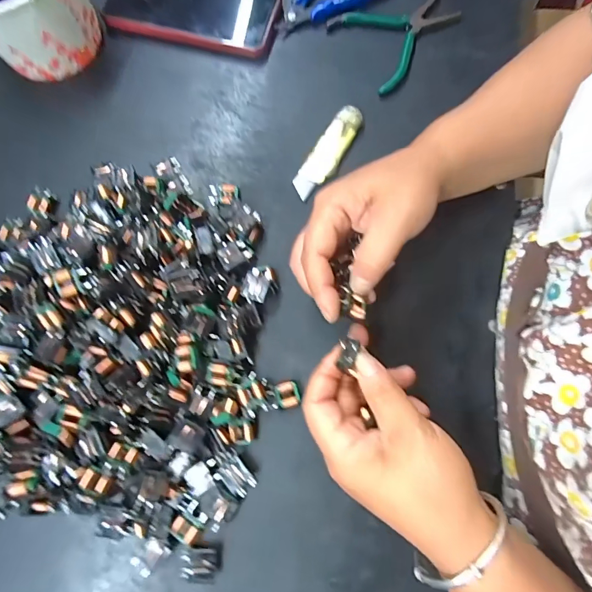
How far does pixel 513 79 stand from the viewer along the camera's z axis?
286 millimetres

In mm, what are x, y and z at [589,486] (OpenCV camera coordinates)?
(135, 87, 188)

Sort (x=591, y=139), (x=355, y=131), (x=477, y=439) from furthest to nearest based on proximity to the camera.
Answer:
(x=355, y=131) → (x=477, y=439) → (x=591, y=139)

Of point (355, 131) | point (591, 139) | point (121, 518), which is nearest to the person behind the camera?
point (591, 139)

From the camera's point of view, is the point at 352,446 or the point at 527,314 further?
the point at 527,314

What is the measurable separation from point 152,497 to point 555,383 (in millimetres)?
250

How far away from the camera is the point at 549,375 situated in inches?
8.58

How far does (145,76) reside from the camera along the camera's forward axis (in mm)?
365

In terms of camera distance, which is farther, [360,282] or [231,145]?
[231,145]

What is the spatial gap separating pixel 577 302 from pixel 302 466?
0.682ft

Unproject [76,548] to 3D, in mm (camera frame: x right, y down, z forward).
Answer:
(-154, 176, 284)

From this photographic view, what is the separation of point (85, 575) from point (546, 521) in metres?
0.31

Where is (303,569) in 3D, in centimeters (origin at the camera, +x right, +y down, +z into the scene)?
(0.5, 18.8, 28.2)

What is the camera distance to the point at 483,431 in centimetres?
29.8

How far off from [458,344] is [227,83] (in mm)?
309

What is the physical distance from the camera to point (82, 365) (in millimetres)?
261

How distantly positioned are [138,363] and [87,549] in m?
0.14

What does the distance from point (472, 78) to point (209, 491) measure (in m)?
0.42

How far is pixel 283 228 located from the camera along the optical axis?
333mm

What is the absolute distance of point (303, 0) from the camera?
380 mm

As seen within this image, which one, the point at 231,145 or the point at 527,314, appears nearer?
the point at 527,314

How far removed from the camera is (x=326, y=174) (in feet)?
1.10

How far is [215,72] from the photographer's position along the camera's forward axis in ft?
1.20
